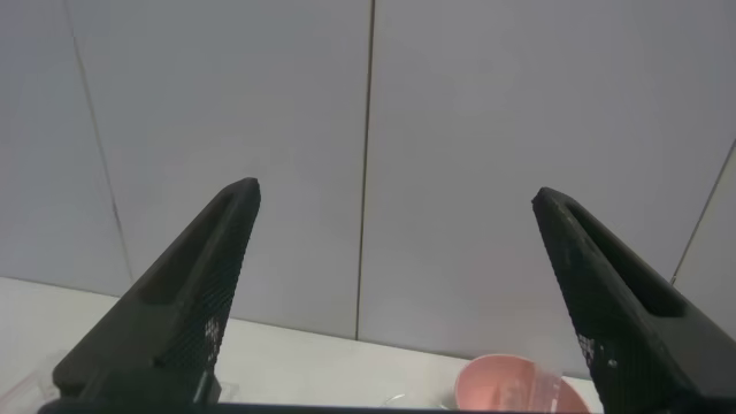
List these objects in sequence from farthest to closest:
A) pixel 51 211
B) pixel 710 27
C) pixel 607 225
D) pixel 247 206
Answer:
pixel 51 211, pixel 607 225, pixel 710 27, pixel 247 206

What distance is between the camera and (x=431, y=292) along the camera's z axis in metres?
0.541

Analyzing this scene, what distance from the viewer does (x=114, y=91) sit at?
1.653ft

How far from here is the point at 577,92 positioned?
1.316 feet

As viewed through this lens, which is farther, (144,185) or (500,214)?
(144,185)

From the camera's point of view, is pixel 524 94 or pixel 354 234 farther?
pixel 354 234

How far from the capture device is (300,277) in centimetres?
57.3

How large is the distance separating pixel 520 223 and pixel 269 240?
1.152 ft

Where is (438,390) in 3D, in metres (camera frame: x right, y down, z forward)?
(0.103, 0.251, 0.521)

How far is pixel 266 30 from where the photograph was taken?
435mm

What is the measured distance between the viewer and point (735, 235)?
1.419ft

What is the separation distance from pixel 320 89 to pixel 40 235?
0.575 meters

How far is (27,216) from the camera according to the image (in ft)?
2.066

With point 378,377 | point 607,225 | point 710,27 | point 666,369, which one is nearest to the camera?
point 666,369

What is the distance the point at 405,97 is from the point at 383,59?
0.049 m

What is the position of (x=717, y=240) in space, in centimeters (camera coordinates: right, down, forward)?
(41.8, 3.5, 43.8)

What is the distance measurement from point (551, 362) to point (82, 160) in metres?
0.768

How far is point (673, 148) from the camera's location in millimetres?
406

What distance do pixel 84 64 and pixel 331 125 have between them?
0.348m

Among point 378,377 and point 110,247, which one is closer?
point 378,377

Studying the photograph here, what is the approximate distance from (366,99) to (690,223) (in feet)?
1.349

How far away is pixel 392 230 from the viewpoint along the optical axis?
1.682 feet

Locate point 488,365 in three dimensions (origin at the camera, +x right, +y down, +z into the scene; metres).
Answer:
(0.161, 0.202, 0.488)
